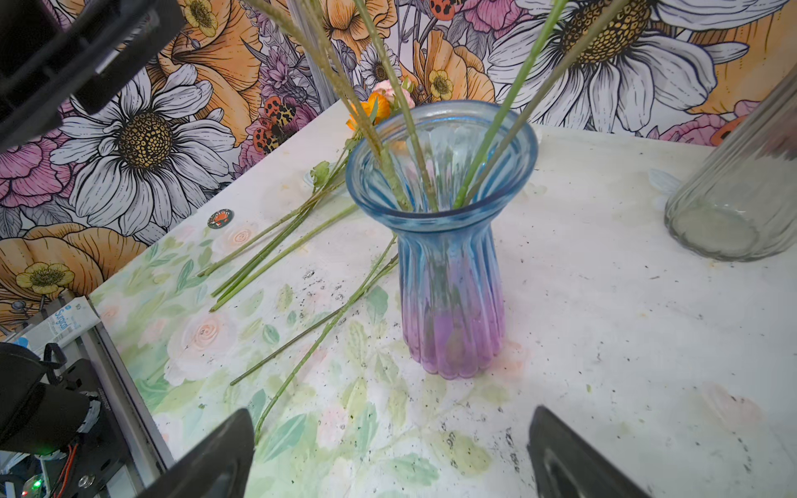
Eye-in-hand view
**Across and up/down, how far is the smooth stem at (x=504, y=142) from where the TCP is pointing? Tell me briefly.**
Approximately 63 mm to the right and 75 mm up.

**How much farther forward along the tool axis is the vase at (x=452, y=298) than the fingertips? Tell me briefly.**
Estimated 103 mm.

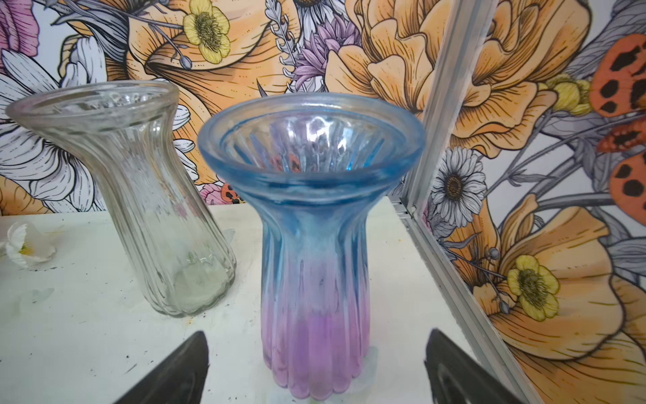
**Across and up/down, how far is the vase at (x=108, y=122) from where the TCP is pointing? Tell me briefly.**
Approximately 132 mm to the left and 71 mm up.

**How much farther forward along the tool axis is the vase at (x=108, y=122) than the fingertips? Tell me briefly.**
Estimated 95 mm.

